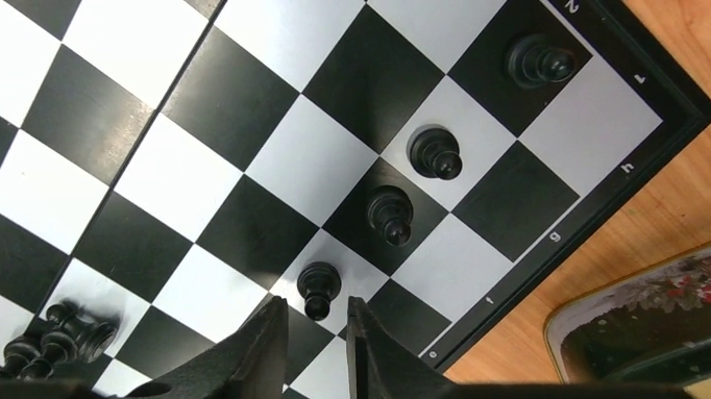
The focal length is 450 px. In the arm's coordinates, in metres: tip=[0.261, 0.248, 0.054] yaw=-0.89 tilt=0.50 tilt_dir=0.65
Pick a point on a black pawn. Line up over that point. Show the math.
Black pawn: at (318, 283)
Spot straight below the gripper: (316, 304)
Offset right in the image: about 0.000 m
Offset up in the image: about 0.004 m
Image right, in the arm's axes = (cos(yaw), sin(yaw)) = (cos(-0.89), sin(-0.89)) = (0.629, -0.777)
Image up, in the arm's axes = (-sin(yaw), cos(yaw)) = (0.777, 0.629)
Move = offset right * image right + offset up * image up = 0.000 * (0.629, -0.777) + 0.004 * (0.777, 0.629) = (0.003, 0.003) m
New position = tip + move = (0.261, 0.248) + (0.003, 0.003) = (0.264, 0.251) m
Length of the move = sqrt(0.003^2 + 0.003^2) = 0.004 m
Already lined up (within 0.02 m)? 0.004 < 0.02, so yes
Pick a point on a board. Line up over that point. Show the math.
Board: at (149, 148)
Spot straight below the gripper: (316, 304)
Offset right in the image: about -0.054 m
Offset up in the image: about 0.050 m
Image right, in the arm's axes = (cos(yaw), sin(yaw)) = (cos(-0.89), sin(-0.89)) = (0.629, -0.777)
Image up, in the arm's axes = (-sin(yaw), cos(yaw)) = (0.777, 0.629)
Move = offset right * image right + offset up * image up = -0.054 * (0.629, -0.777) + 0.050 * (0.777, 0.629) = (0.005, 0.073) m
New position = tip + move = (0.261, 0.248) + (0.005, 0.073) = (0.266, 0.321) m
Length of the move = sqrt(0.005^2 + 0.073^2) = 0.073 m
Already lined up (within 0.02 m)? 0.073 >= 0.02, so no
